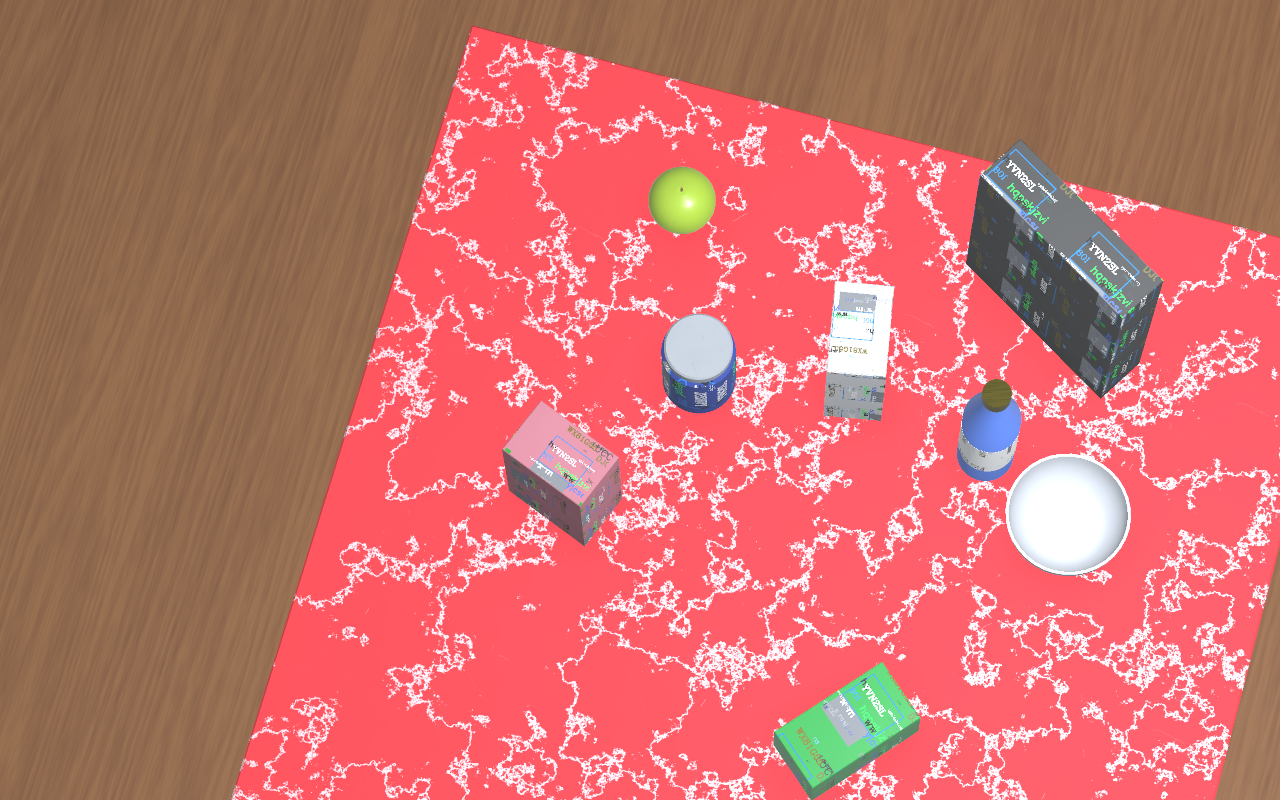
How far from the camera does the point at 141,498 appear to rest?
6029mm

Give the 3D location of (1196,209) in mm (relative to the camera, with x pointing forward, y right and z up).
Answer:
(6108, 703, 241)

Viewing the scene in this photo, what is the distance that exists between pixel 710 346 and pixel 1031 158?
392 mm

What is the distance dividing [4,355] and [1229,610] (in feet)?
5.883

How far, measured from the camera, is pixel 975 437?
16.135 ft

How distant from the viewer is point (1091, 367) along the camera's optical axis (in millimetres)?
5015

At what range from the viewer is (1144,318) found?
192.52 inches

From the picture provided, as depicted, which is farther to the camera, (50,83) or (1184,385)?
(50,83)

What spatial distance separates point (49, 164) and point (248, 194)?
25.8cm

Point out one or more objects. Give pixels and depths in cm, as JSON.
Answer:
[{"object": "bottle", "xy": [989, 432], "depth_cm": 490.1}]

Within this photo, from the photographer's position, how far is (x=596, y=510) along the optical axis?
497.1 centimetres

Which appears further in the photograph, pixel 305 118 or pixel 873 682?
pixel 305 118

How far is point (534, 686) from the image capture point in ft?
16.411

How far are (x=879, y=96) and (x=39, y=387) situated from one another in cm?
112.6

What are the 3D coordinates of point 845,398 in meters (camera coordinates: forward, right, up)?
(5.003, 0.213, 0.002)

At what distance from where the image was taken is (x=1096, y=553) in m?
5.015

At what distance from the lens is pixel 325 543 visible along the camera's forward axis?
504.8 centimetres
